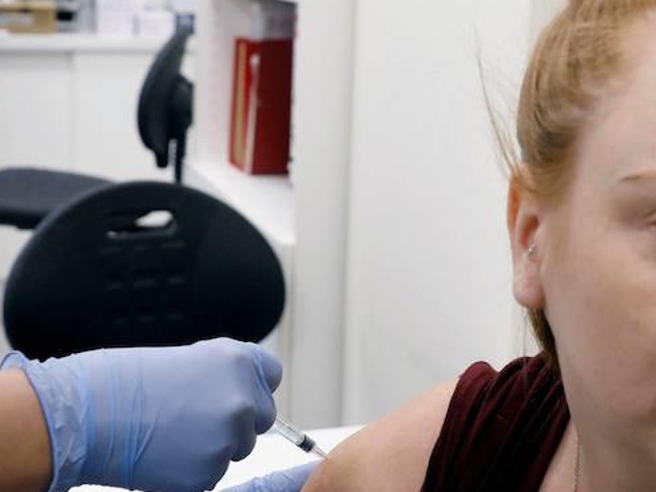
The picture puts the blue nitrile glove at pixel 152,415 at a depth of 0.743 metres.
